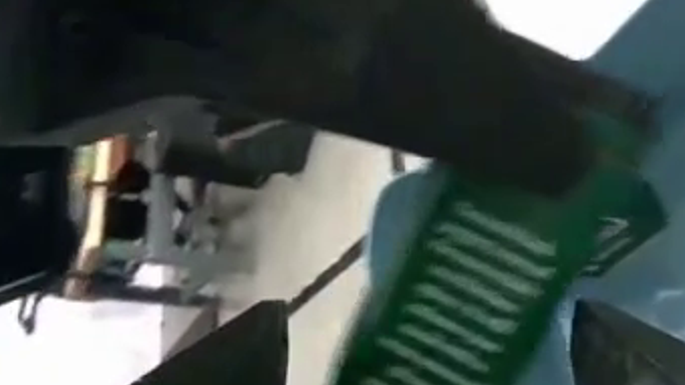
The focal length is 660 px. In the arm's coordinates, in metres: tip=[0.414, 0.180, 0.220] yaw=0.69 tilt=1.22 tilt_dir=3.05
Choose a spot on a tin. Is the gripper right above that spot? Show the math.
Tin: at (464, 357)
Where the gripper would land: (437, 332)
Gap right in the picture ~ 0.008 m
Gap up in the picture ~ -0.005 m
Picture right, in the arm's axes = (cos(yaw), sin(yaw)) = (cos(0.69), sin(0.69)) = (0.771, 0.637)
Picture up, in the arm's axes = (-sin(yaw), cos(yaw)) = (-0.637, 0.771)
Move = gap right * picture right + gap up * picture up = 0.008 * (0.771, 0.637) + (-0.005) * (-0.637, 0.771) = (0.009, 0.001) m
Goal = tip + move = (0.414, 0.180) + (0.009, 0.001) = (0.423, 0.181) m
Length of the move = sqrt(0.009**2 + 0.001**2) = 0.009 m
Lined up (within 0.02 m)? 0.009 < 0.02, so yes
